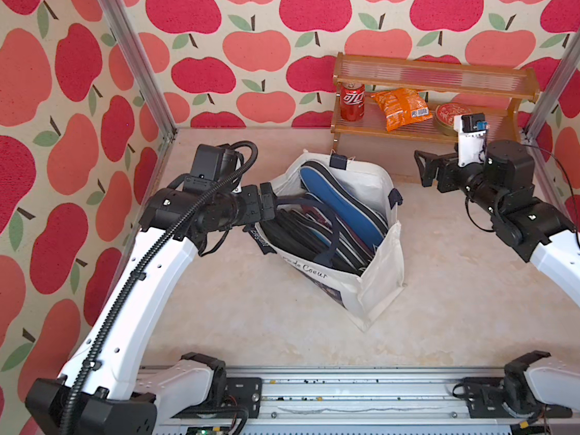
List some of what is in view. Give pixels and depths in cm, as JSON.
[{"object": "black paddle case", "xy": [300, 237], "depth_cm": 78.9}, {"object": "red cola can", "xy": [352, 93], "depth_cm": 96.0}, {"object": "orange snack bag", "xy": [401, 107], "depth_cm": 100.6}]
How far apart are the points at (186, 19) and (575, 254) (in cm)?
98.6
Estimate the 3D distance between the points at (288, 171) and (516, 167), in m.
0.445
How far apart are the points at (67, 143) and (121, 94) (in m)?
0.270
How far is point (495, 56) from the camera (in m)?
1.074
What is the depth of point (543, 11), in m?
0.975
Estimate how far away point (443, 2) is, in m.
0.960
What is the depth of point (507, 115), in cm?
105.0
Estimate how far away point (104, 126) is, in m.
0.916
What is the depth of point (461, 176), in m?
0.667
